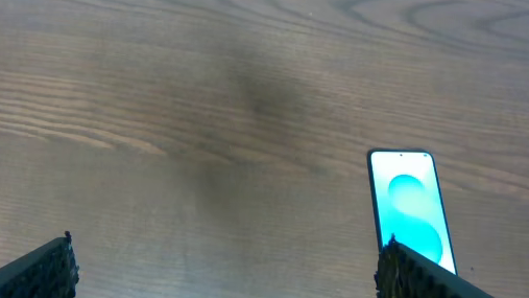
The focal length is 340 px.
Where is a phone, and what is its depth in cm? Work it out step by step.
Location: (408, 205)
Endpoints: (375, 218), (443, 206)
Span in the image = sqrt((443 - 375)**2 + (218 - 206)**2) = 69 px
Physical span ~ 7.8 cm
Depth = focal length * physical span / span in the image = 340 * 7.8 / 69 = 38.4 cm
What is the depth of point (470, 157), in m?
0.399
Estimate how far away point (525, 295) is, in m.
0.345
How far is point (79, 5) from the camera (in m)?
0.452
